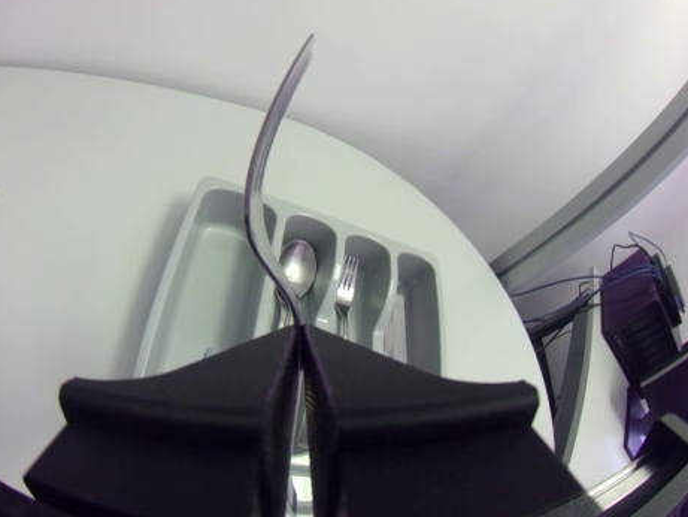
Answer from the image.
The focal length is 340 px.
The spot at pixel (97,35) appears at a camera distance of 32.9 centimeters.
The camera depth at the spot at pixel (102,283) is 25.8 centimeters.
Along the camera's viewing axis, the spot at pixel (67,88) is 33.1 centimeters out.
From the camera's viewpoint, the closer of the spot at pixel (530,374) and the spot at pixel (141,121) is the spot at pixel (141,121).
